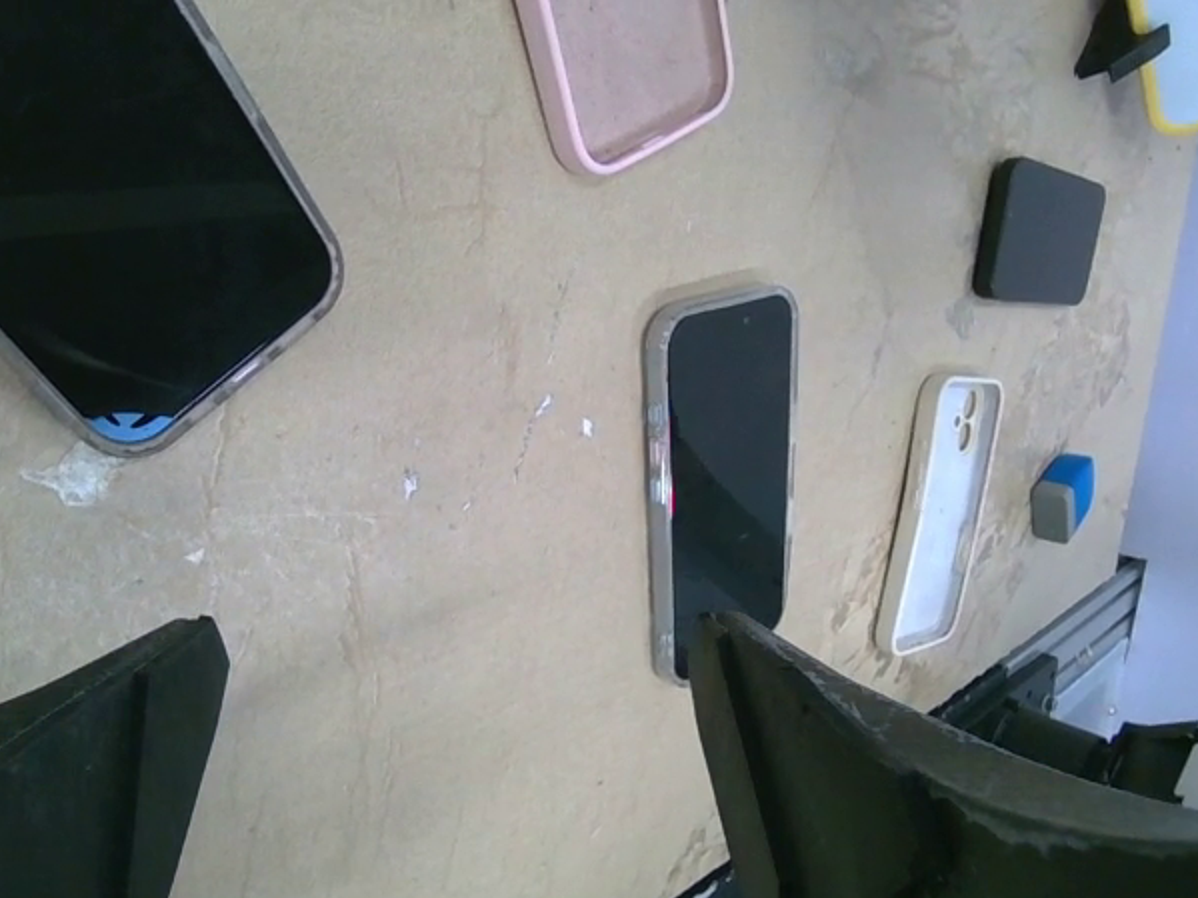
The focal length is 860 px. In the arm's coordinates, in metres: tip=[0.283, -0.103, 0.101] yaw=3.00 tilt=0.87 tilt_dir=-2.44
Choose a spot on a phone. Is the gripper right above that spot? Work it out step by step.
Phone: at (41, 135)
Where the gripper would land: (248, 521)
Error right in the picture ≈ -0.042 m
Error up in the picture ≈ 0.088 m
Picture right, in the arm's axes = (cos(yaw), sin(yaw)) = (cos(3.00), sin(3.00)) = (-0.990, 0.141)
Picture up, in the arm's axes = (-sin(yaw), cos(yaw)) = (-0.141, -0.990)
Move = error right × picture right + error up × picture up = -0.042 × (-0.990, 0.141) + 0.088 × (-0.141, -0.990) = (0.029, -0.093) m
Goal = tip + move = (0.283, -0.103) + (0.029, -0.093) = (0.312, -0.196) m
Length of the move = √(0.029² + (-0.093)²) = 0.097 m
Lined up (within 0.02 m)? 0.097 ≥ 0.02, so no
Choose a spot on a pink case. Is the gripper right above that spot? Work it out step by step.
Pink case: at (631, 59)
Where the gripper would land: (248, 521)
Error right in the picture ≈ 0.126 m
Error up in the picture ≈ 0.128 m
Picture right, in the arm's axes = (cos(yaw), sin(yaw)) = (cos(3.00), sin(3.00)) = (-0.990, 0.141)
Picture up, in the arm's axes = (-sin(yaw), cos(yaw)) = (-0.141, -0.990)
Move = error right × picture right + error up × picture up = 0.126 × (-0.990, 0.141) + 0.128 × (-0.141, -0.990) = (-0.143, -0.109) m
Goal = tip + move = (0.283, -0.103) + (-0.143, -0.109) = (0.140, -0.212) m
Length of the move = √((-0.143)² + (-0.109)²) = 0.180 m
Lined up (within 0.02 m)? 0.180 ≥ 0.02, so no
